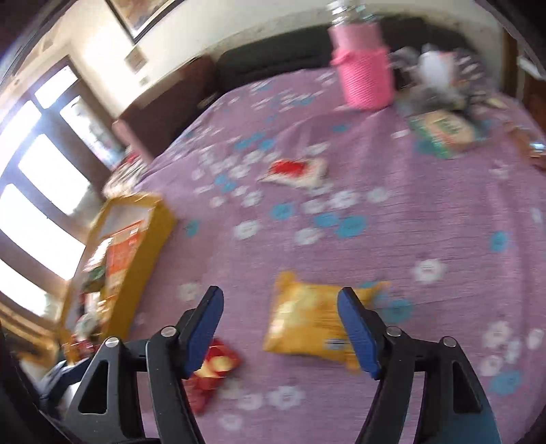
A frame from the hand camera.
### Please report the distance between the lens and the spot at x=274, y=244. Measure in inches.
8.1 inches

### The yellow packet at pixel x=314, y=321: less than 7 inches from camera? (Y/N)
Y

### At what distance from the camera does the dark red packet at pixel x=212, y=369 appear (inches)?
5.9 inches

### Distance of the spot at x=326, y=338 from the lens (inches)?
4.9 inches

